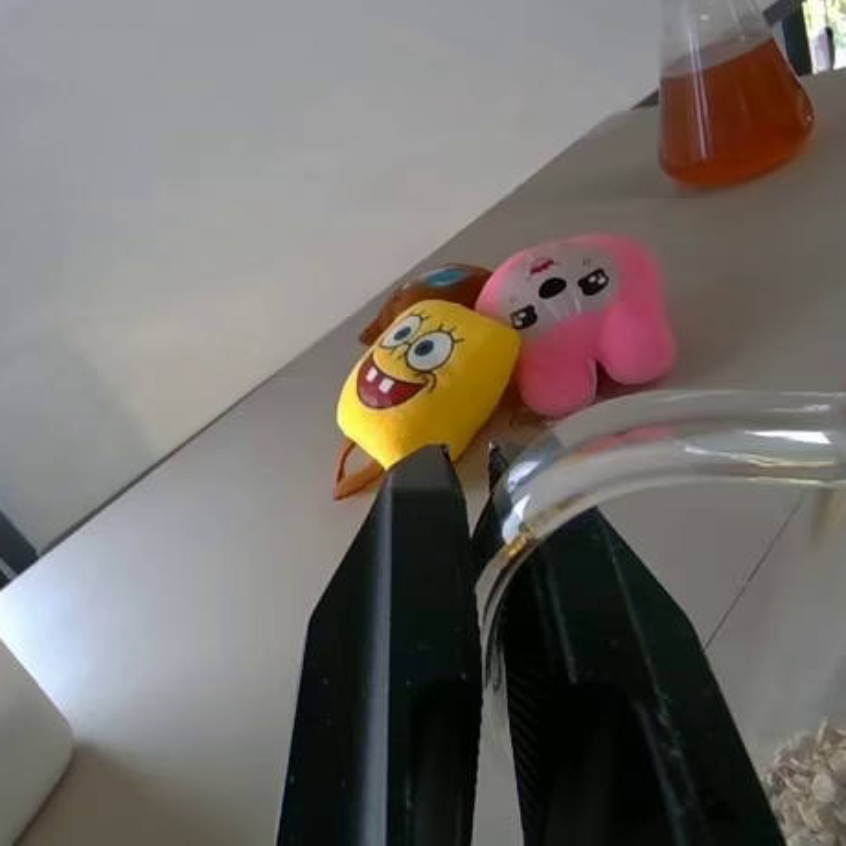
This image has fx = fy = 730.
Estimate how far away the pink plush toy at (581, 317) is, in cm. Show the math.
True size ≈ 6.8 cm
Opposite edges: (523, 341), (661, 286)
Size in the image = √((661 − 523)² + (341 − 286)²) = 149 px
Distance = focal length × true size ÷ size in the image = 730 × 6.8 ÷ 149 = 33.3 cm
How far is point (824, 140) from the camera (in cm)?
46.4
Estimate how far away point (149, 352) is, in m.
0.64
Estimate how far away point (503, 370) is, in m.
0.34
